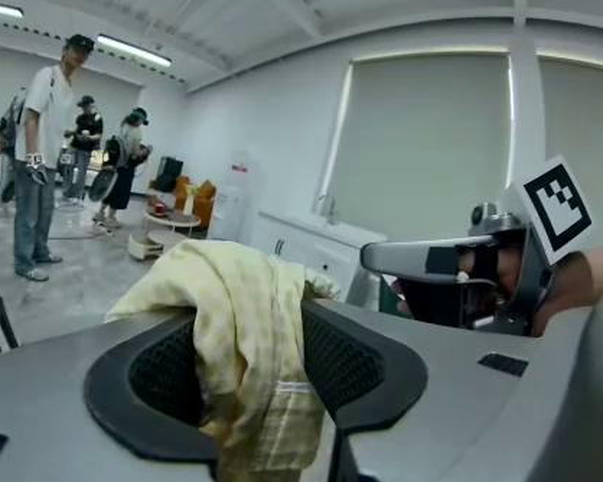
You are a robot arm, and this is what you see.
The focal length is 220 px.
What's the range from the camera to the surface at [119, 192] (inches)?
approximately 75.6in
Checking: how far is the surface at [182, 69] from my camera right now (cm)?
approximately 288.7cm
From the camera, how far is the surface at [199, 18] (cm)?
approximately 158.1cm
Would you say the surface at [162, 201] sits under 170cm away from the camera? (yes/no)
no
